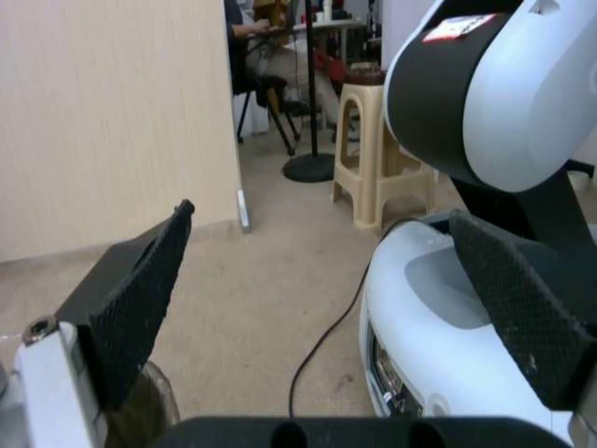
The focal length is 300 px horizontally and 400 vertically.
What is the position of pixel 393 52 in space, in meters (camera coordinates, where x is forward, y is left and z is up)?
(1.530, -0.476, 0.651)

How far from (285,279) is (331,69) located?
1.371 m

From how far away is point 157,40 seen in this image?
110.5 centimetres

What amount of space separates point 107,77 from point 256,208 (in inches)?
27.22

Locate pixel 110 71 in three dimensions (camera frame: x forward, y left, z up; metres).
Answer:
(1.092, 0.689, 0.416)

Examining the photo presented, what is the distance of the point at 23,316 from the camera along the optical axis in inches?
35.43

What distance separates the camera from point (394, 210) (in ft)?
4.312

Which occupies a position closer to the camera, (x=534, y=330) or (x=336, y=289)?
(x=534, y=330)

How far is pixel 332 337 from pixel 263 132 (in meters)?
2.279

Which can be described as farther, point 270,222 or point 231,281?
point 270,222

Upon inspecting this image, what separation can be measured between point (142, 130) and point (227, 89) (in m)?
0.349

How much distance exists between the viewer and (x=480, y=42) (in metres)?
0.303

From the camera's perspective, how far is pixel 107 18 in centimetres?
105.3

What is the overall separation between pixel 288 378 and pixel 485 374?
0.415 metres

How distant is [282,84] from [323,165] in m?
0.524

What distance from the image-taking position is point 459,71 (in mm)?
315

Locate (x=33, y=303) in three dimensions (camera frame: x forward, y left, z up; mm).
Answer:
(941, 837, -188)

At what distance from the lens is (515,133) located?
28.0cm

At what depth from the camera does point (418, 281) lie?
502 mm

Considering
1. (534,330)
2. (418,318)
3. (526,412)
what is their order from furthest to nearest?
(418,318)
(526,412)
(534,330)

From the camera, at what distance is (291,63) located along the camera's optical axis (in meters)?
1.880

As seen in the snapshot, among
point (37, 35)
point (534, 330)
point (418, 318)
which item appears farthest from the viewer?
point (37, 35)

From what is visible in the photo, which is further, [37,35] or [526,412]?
[37,35]
